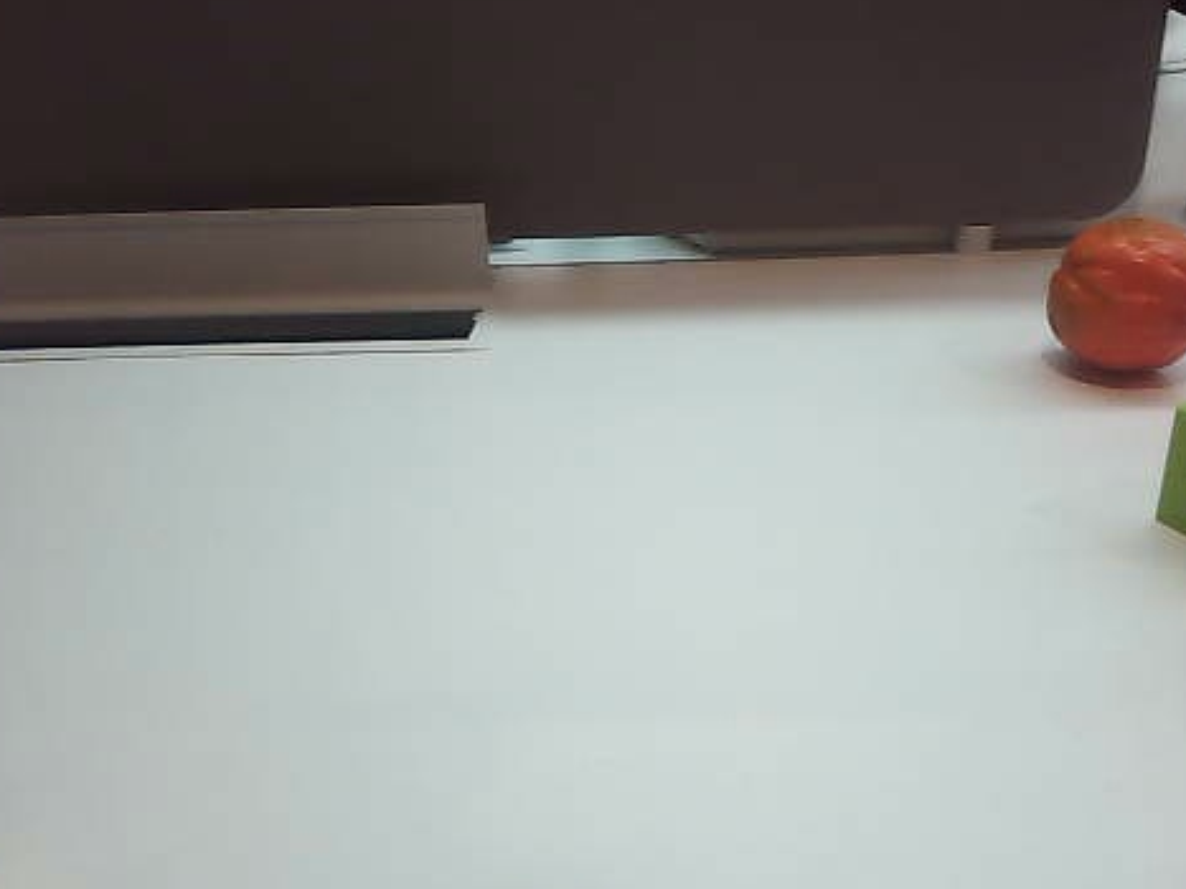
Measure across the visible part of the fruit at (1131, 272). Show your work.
Real size ≈ 7.2 cm
Endpoints: (1131, 219), (1131, 369)
Size in the image = 369 − 219 = 150 px
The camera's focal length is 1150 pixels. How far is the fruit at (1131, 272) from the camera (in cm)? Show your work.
Distance = focal length × real size ÷ size in the image = 1150 × 7.2 ÷ 150 = 55.2 cm
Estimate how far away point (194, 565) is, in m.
0.460
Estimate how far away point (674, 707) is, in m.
0.370
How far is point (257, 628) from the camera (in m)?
0.418
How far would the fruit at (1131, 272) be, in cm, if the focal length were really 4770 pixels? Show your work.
Distance = focal length × real size ÷ size in the image = 4770 × 7.2 ÷ 150 = 229.0 cm
